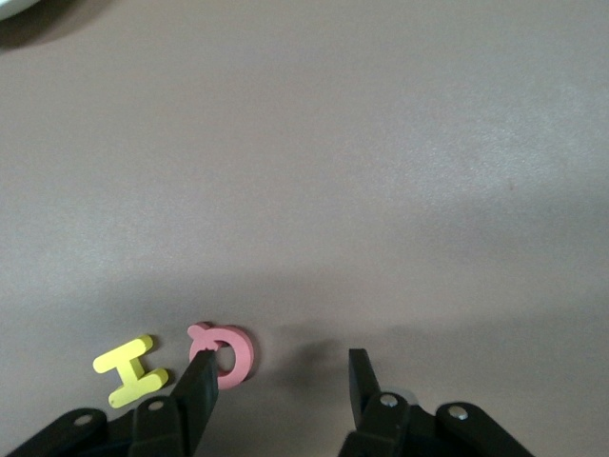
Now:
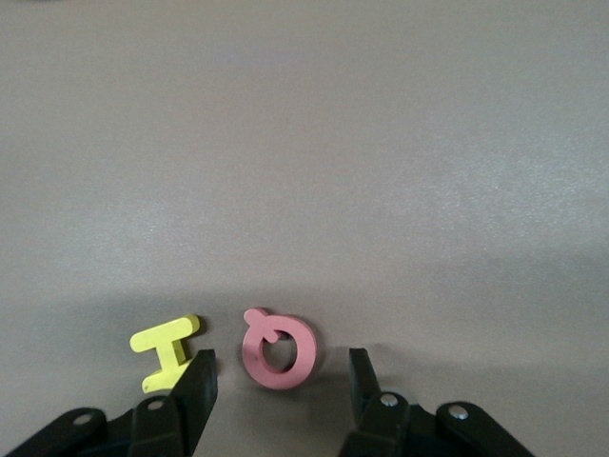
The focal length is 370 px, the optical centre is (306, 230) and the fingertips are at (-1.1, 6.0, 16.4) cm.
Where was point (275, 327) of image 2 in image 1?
[215, 338]
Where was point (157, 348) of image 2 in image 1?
[117, 367]
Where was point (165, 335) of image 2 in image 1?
[123, 355]
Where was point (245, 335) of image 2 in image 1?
[190, 347]
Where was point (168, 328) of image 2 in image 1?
[126, 349]
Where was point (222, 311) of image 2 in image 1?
[171, 329]
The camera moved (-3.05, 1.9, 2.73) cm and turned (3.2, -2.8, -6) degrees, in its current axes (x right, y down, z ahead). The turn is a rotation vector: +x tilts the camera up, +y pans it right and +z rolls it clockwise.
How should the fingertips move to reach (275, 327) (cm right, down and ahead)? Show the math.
Match in image 1: (215, 338)
Lens distortion: small
With the camera's turn undone = (215, 338) rotated by (-3.2, 2.8, 6) degrees = (221, 350)
Parallax in x = 221 - 275 = -54 px
Pixels from centre = 221 - 306 = -85 px
Depth = (focal length × move right - pixels from centre × move ahead) / parallax = (370 × (-3.05) - (-85) × 2.73) / (-54) = (-1128.5 - (-232.05)) / (-54) = -896.45 / (-54) = 16.6 cm
Right of the camera = (x - centre x) × depth / focal length = (275 - 306) × 16.6 / 370 = -1.4 cm
Down from the camera = (y - centre y) × depth / focal length = (327 - 230) × 16.6 / 370 = 4.4 cm
From the fingertips = (right, down, depth) - fingertips = (-1.4, 4.4, 16.6) - (-1.1, 6.0, 16.4) = (-0.3, -1.6, 0.2) cm
Would closing now pinch that exact spot? maybe
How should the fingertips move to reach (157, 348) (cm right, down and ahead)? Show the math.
Match in image 1: (117, 367)
Lens distortion: small
With the camera's turn undone = (117, 367) rotated by (-3.2, 2.8, 6) degrees = (121, 368)
Parallax in x = 121 - 157 = -36 px
Pixels from centre = 121 - 306 = -185 px
Depth = (focal length × move right - pixels from centre × move ahead) / parallax = (370 × (-3.05) - (-185) × 2.73) / (-36) = (-1128.5 - (-505.05)) / (-36) = -623.45 / (-36) = 17.3 cm
Right of the camera = (x - centre x) × depth / focal length = (157 - 306) × 17.3 / 370 = -7.0 cm
Down from the camera = (y - centre y) × depth / focal length = (348 - 230) × 17.3 / 370 = 5.5 cm
From the fingertips = (right, down, depth) - fingertips = (-7.0, 5.5, 17.3) - (-1.1, 6.0, 16.4) = (-5.9, -0.5, 0.9) cm
Would closing now pinch that exact spot? no
